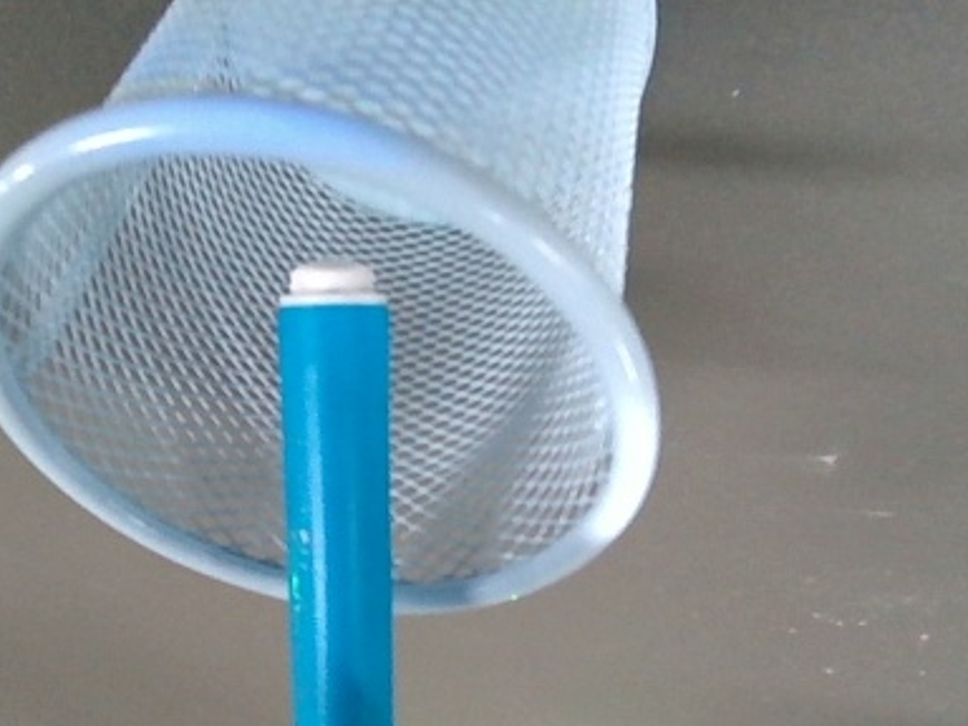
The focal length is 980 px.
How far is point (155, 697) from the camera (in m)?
0.450
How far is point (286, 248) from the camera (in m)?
0.177
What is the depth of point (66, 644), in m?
0.426
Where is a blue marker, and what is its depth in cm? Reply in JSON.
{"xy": [336, 313], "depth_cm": 11.9}
